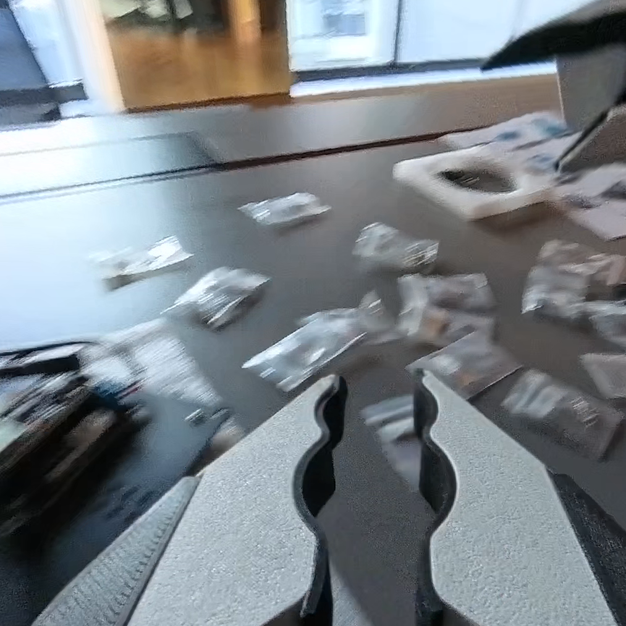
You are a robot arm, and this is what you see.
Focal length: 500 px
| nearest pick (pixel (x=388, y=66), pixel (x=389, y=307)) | pixel (x=389, y=307) |
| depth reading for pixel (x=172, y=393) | 273 millimetres |
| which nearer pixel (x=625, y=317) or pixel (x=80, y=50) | pixel (x=625, y=317) |
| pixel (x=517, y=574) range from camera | 64 millimetres |
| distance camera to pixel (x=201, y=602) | 67 millimetres |
